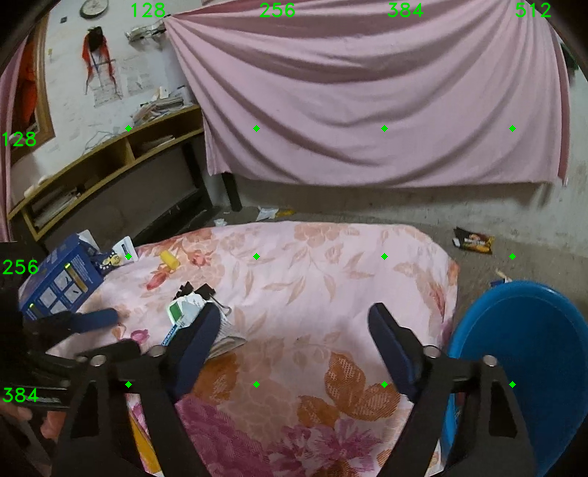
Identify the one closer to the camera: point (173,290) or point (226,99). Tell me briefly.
point (173,290)

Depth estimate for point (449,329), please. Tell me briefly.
Around 0.191 m.

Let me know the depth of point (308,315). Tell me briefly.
The depth is 0.181 m.

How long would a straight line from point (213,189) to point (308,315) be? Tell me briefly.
1.427 m

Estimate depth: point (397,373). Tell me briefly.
0.070 m, roughly.

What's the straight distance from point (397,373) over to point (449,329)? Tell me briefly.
I'd say 0.185 m.

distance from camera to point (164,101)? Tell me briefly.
0.843 m, roughly.

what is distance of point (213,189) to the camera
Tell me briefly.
Looks like 1.432 m.

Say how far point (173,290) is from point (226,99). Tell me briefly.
Just about 0.974 m.

